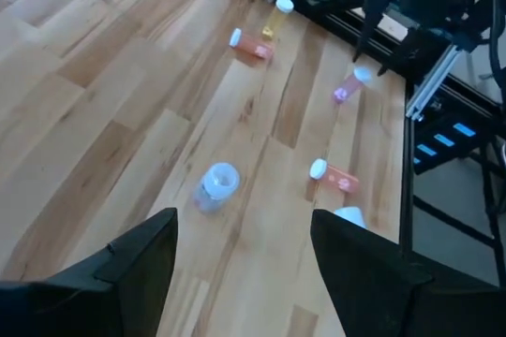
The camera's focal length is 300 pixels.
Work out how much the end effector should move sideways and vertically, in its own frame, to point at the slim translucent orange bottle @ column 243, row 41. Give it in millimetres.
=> Right by 18 millimetres, up by 84 millimetres.
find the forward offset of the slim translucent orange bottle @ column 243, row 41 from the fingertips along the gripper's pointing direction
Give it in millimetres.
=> Roughly 403 millimetres.
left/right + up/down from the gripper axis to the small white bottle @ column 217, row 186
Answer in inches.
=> Left by 0.6 inches, down by 2.2 inches.
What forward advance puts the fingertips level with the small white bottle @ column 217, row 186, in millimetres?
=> Roughly 169 millimetres.
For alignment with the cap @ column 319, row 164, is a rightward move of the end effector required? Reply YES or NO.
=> YES.
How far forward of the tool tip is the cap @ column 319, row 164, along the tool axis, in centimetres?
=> Roughly 28.4 centimetres.
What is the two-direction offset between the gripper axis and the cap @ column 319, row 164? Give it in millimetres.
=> Right by 117 millimetres, down by 73 millimetres.
